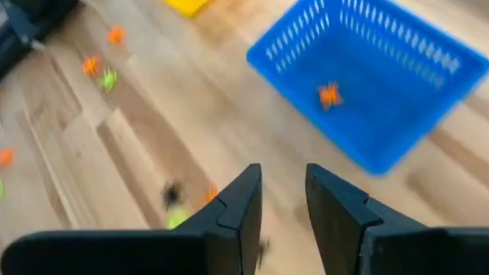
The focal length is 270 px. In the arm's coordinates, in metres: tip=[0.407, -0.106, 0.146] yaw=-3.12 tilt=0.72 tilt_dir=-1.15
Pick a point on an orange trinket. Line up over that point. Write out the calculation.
Orange trinket: at (329, 95)
Spot straight below the gripper: (326, 194)
Error right in the picture ≈ 0.009 m
Error up in the picture ≈ 0.095 m
Picture right, in the arm's axes = (cos(yaw), sin(yaw)) = (cos(-3.12), sin(-3.12)) = (-1.000, -0.022)
Picture up, in the arm's axes = (-sin(yaw), cos(yaw)) = (0.022, -1.000)
Move = error right × picture right + error up × picture up = 0.009 × (-1.000, -0.022) + 0.095 × (0.022, -1.000) = (-0.007, -0.095) m
New position = tip + move = (0.407, -0.106) + (-0.007, -0.095) = (0.400, -0.201) m
Distance to move = √((-0.007)² + (-0.095)²) = 0.095 m
Lined up to begin with (within 0.02 m)? 0.095 ≥ 0.02, so no
